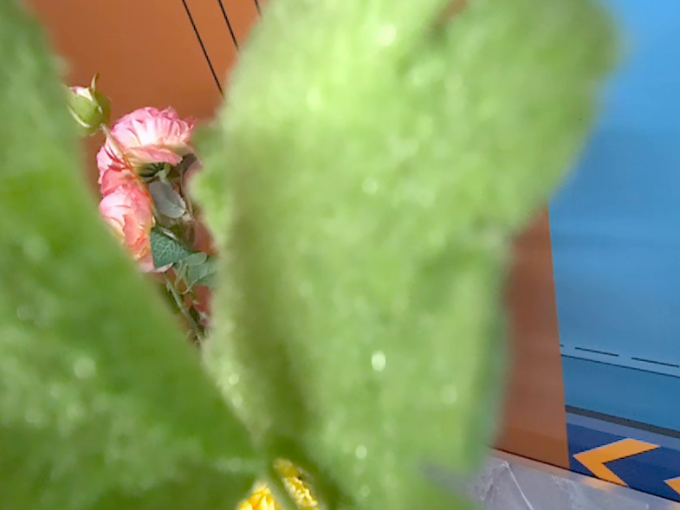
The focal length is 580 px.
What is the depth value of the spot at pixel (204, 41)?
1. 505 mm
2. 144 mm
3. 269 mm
1. 505 mm
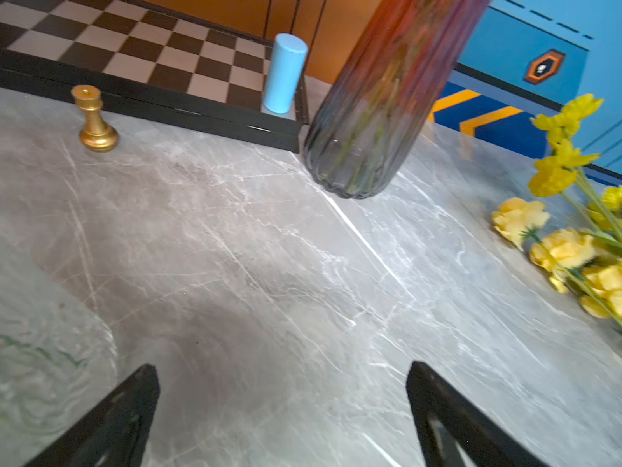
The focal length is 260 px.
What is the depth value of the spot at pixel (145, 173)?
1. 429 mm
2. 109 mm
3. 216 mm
3. 216 mm
